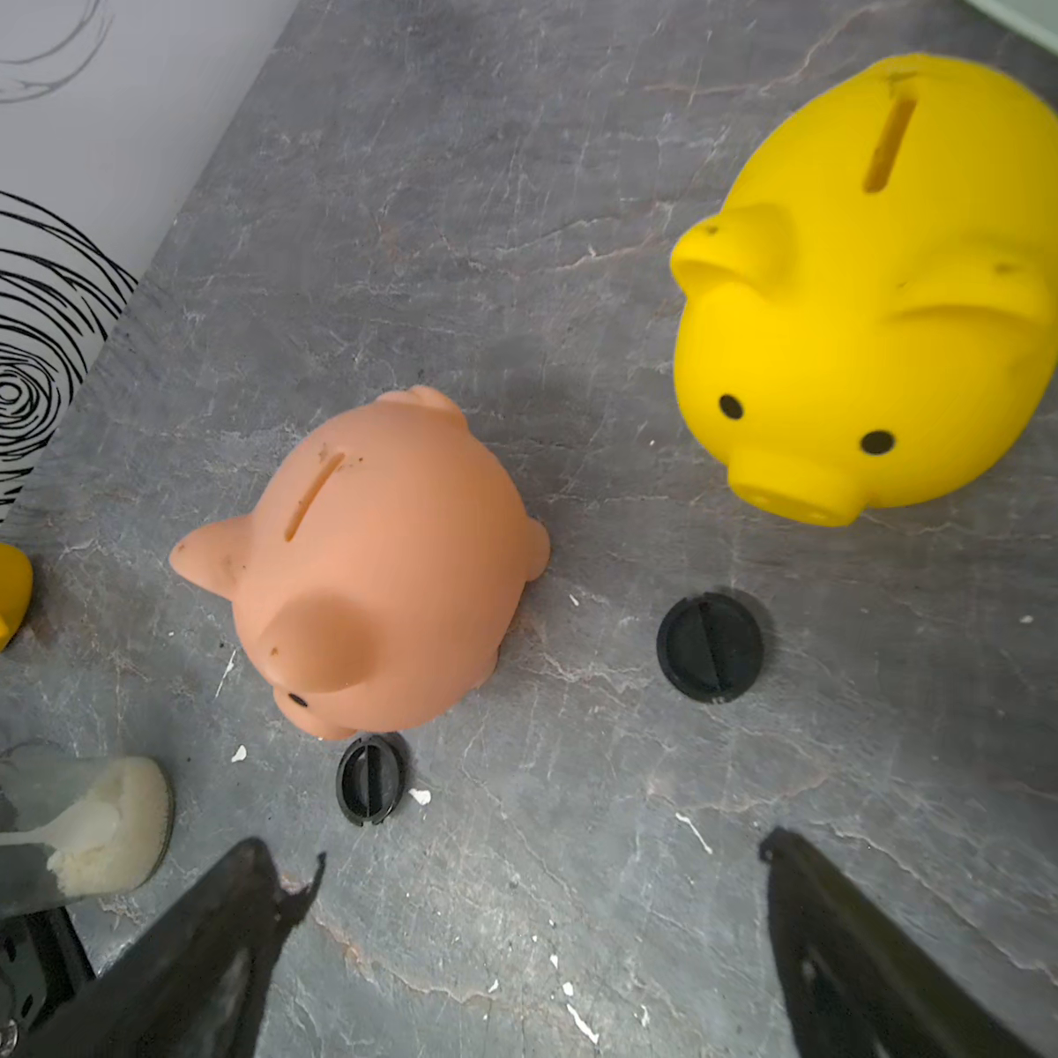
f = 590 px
I'm curious how wide the pink piggy bank at column 380, row 560 is.
A. 0.098 m
B. 0.054 m
A
which one closer to camera, the pink piggy bank at column 380, row 560 or the pig at column 880, row 277?
A. the pink piggy bank
B. the pig
B
Quick check: how far is the pig at column 880, row 277 from the pink piggy bank at column 380, row 560?
A. 0.147 m
B. 0.091 m
A
